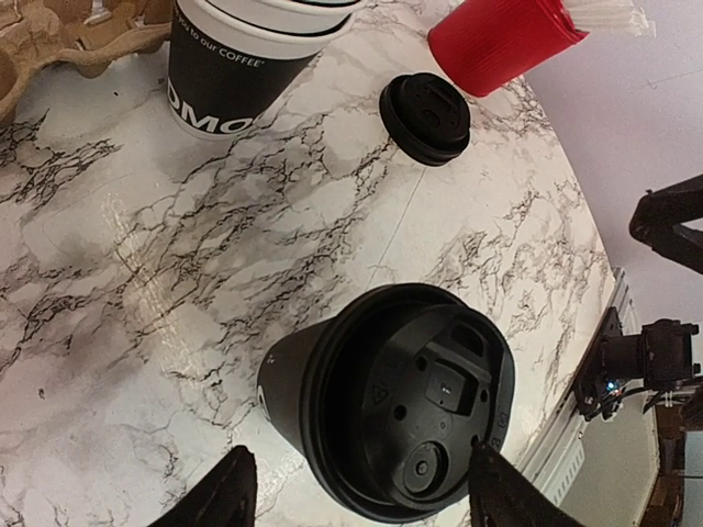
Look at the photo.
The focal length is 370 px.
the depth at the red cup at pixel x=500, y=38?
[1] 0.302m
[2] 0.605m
1
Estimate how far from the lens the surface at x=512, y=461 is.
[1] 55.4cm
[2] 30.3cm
2
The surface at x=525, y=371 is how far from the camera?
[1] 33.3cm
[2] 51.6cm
1
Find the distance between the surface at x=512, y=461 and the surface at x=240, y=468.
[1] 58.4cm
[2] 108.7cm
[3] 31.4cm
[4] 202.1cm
3
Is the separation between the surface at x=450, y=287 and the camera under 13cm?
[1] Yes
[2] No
2
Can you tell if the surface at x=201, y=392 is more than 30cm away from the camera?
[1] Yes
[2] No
2
